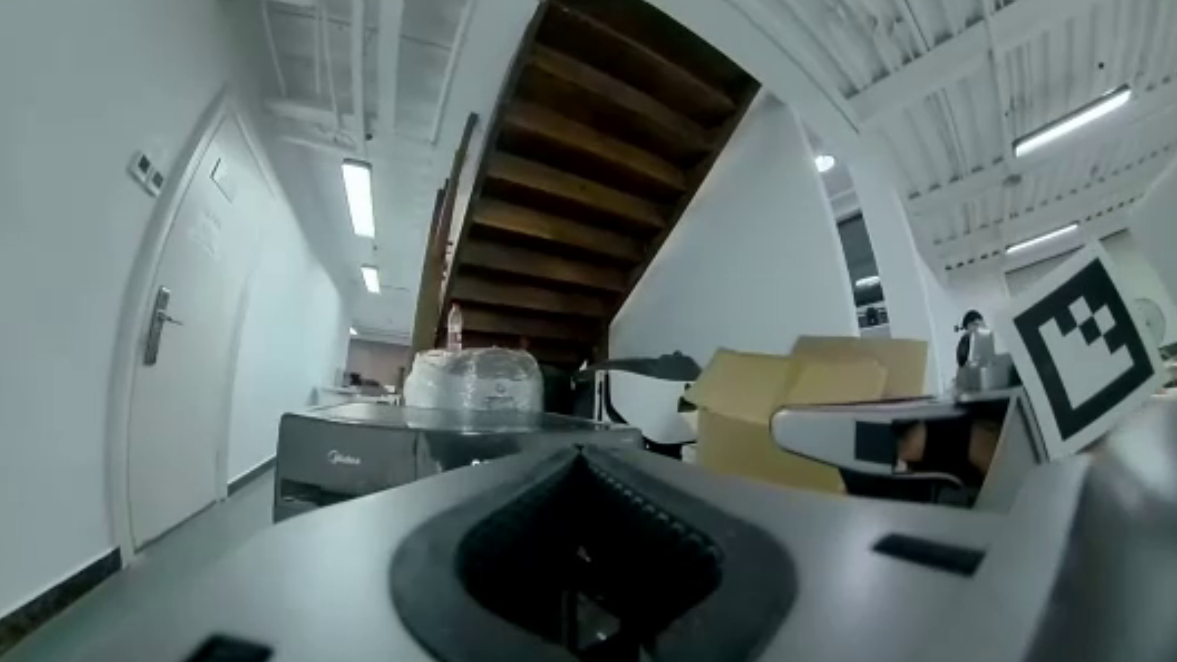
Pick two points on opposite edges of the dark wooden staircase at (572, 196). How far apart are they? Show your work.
True size ≈ 140.1 cm
Opposite edges: (464, 136), (661, 246)
Size in the image = √((661 − 464)² + (246 − 136)²) = 226 px
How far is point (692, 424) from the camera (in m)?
1.442
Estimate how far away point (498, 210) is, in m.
1.772
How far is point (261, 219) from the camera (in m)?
1.725
